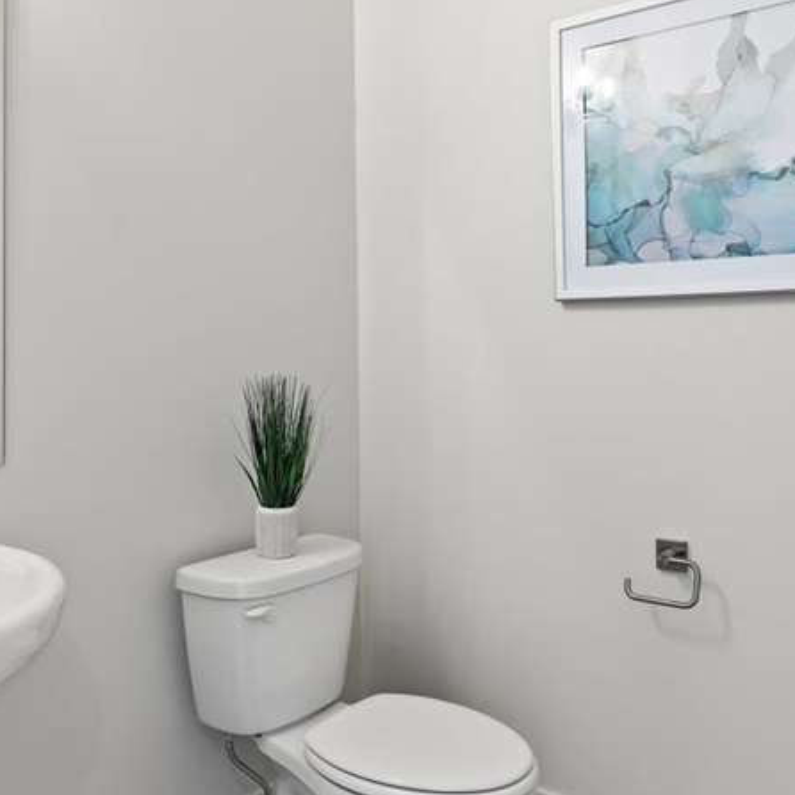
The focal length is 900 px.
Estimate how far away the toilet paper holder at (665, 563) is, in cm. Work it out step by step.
Opposite edges: (622, 583), (702, 583)
Actual size ~ 16.2 cm
Size in pixels = 702 - 622 = 80 px
Depth = focal length * actual size / size in pixels = 900 * 16.2 / 80 = 182.2 cm
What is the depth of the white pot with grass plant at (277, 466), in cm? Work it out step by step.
Opposite edges: (283, 374), (267, 560)
Actual size ~ 38.8 cm
Size in pixels = sqrt((283 - 267)**2 + (560 - 374)**2) = 187 px
Depth = focal length * actual size / size in pixels = 900 * 38.8 / 187 = 186.7 cm
